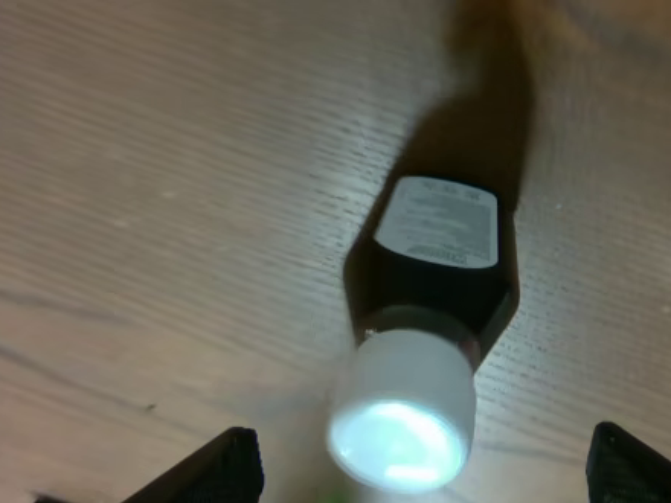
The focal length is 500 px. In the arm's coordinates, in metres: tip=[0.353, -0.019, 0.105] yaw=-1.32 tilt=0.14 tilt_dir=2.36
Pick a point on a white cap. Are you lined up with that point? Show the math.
White cap: pixel (401, 421)
Where the gripper would land: (406, 446)
Gap right in the image ≈ -0.001 m
Gap up in the image ≈ 0.007 m
Image right, in the arm's axes = (cos(yaw), sin(yaw)) = (cos(-1.32), sin(-1.32)) = (0.248, -0.969)
Image up, in the arm's axes = (-sin(yaw), cos(yaw)) = (0.969, 0.248)
Move = gap right × image right + gap up × image up = -0.001 × (0.248, -0.969) + 0.007 × (0.969, 0.248) = (0.007, 0.003) m
New position = tip + move = (0.353, -0.019) + (0.007, 0.003) = (0.360, -0.016) m
Distance to move = √(0.007² + 0.003²) = 0.008 m
Lined up (within 0.02 m)? 0.008 < 0.02, so yes
